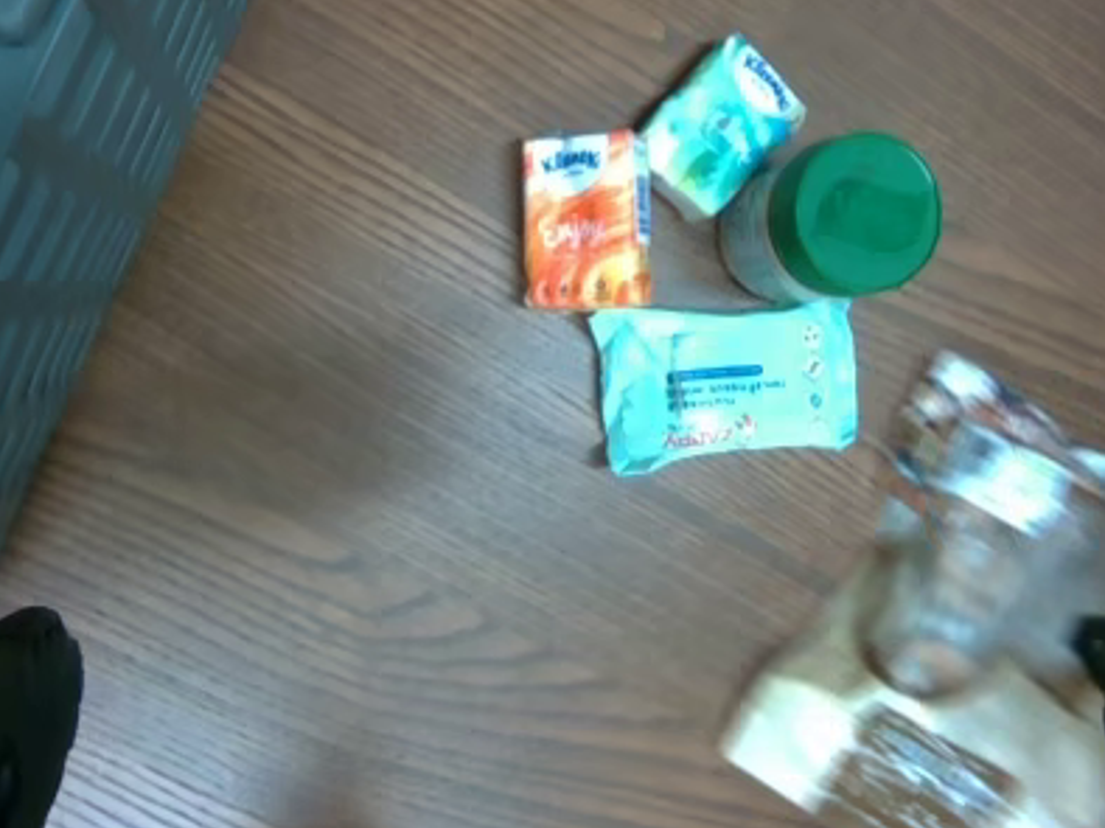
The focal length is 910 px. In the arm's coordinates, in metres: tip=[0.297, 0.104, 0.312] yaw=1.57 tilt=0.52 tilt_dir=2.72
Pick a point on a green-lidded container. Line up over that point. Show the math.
Green-lidded container: at (831, 223)
Spot straight below the gripper: (401, 423)
Gap right in the picture ~ 0.153 m
Gap up in the picture ~ 0.081 m
Picture right, in the arm's axes = (cos(yaw), sin(yaw)) = (cos(1.57), sin(1.57)) = (0.001, 1.000)
Picture up, in the arm's axes = (-sin(yaw), cos(yaw)) = (-1.000, 0.001)
Move = gap right * picture right + gap up * picture up = 0.153 * (0.001, 1.000) + 0.081 * (-1.000, 0.001) = (-0.081, 0.153) m
Goal = tip + move = (0.297, 0.104) + (-0.081, 0.153) = (0.216, 0.257) m
Length of the move = sqrt((-0.081)**2 + 0.153**2) = 0.173 m
Lined up before the move (within 0.02 m)? 0.173 >= 0.02, so no
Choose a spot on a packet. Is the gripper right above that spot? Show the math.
Packet: at (724, 383)
Spot straight below the gripper: (401, 423)
Gap right in the picture ~ 0.148 m
Gap up in the picture ~ 0.018 m
Picture right, in the arm's axes = (cos(yaw), sin(yaw)) = (cos(1.57), sin(1.57)) = (0.001, 1.000)
Picture up, in the arm's axes = (-sin(yaw), cos(yaw)) = (-1.000, 0.001)
Move = gap right * picture right + gap up * picture up = 0.148 * (0.001, 1.000) + 0.018 * (-1.000, 0.001) = (-0.018, 0.148) m
Goal = tip + move = (0.297, 0.104) + (-0.018, 0.148) = (0.279, 0.252) m
Length of the move = sqrt((-0.018)**2 + 0.148**2) = 0.149 m
Lined up (within 0.02 m)? 0.149 >= 0.02, so no
